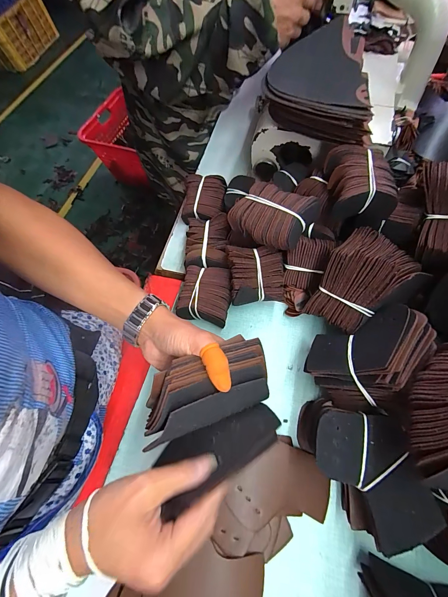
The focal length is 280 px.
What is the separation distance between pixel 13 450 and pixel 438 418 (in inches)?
14.00

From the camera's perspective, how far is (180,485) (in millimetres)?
245

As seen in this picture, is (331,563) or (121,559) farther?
(331,563)

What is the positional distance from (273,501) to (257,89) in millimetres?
823

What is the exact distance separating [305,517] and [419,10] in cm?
73.4

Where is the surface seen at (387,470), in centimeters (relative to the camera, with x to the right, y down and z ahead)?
(17.2, 17.9, 28.6)

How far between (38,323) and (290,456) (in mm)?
339

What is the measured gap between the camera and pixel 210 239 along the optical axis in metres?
0.477

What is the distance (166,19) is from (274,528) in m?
0.693

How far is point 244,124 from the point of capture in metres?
0.670

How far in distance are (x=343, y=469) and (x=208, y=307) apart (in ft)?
0.842

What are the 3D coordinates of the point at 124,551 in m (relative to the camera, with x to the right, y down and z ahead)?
(-0.068, 0.178, 0.213)

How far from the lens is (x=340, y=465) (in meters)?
0.295

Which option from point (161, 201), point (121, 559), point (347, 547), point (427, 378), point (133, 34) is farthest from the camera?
point (161, 201)

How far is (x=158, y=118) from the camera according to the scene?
2.110 ft

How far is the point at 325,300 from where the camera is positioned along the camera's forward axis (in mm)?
376

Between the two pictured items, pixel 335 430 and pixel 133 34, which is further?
pixel 133 34

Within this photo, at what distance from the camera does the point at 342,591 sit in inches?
12.73

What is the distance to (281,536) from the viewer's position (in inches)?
13.62

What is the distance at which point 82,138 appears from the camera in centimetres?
142.1

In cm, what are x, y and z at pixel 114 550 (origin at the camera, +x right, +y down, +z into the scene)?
(-7.6, 17.8, 21.4)

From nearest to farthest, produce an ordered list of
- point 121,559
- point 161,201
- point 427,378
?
point 121,559 < point 427,378 < point 161,201
